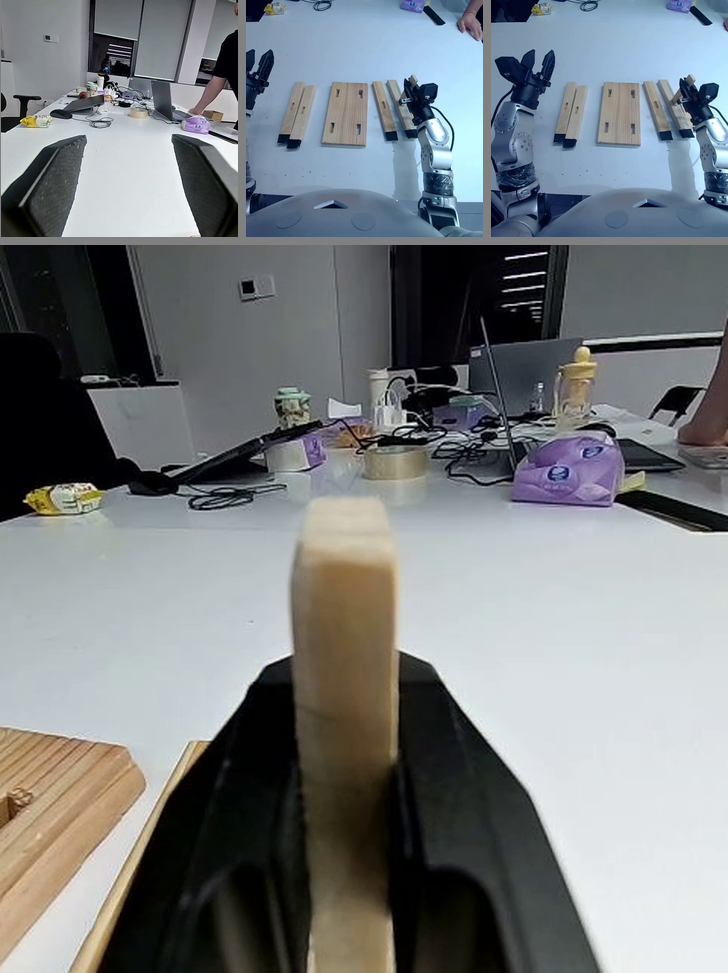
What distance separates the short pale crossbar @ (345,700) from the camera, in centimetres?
5.9 cm

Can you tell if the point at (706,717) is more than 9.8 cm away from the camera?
yes

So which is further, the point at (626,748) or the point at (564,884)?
the point at (626,748)

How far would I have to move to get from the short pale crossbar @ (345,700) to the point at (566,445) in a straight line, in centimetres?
51.9 cm

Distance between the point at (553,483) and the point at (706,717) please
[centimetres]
34.8 cm

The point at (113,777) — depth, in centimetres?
17.4 cm

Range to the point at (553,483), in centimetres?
49.1 cm

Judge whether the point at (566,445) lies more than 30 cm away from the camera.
yes

